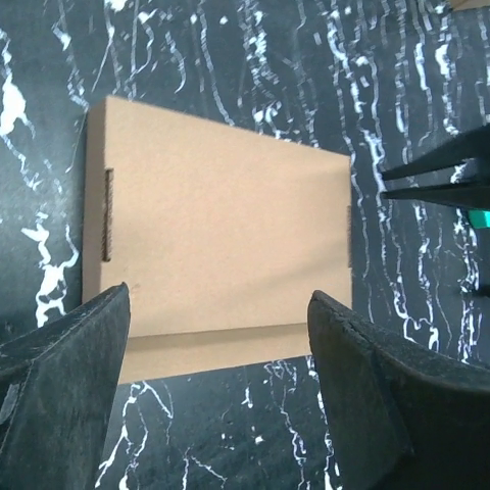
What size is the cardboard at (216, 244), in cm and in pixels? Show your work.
Actual span ≈ 16.1 cm
Endpoints: (216, 123), (216, 368)
Span in pixels = 368 - 123 = 245 px
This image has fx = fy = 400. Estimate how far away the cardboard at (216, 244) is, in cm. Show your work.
Depth = focal length × actual span / span in pixels = 400 × 16.1 / 245 = 26.3 cm
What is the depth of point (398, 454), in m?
0.071
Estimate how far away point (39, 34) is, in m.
0.224
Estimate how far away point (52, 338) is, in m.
0.094
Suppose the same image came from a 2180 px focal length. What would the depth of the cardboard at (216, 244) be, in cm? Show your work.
Depth = focal length × actual span / span in pixels = 2180 × 16.1 / 245 = 143.3 cm
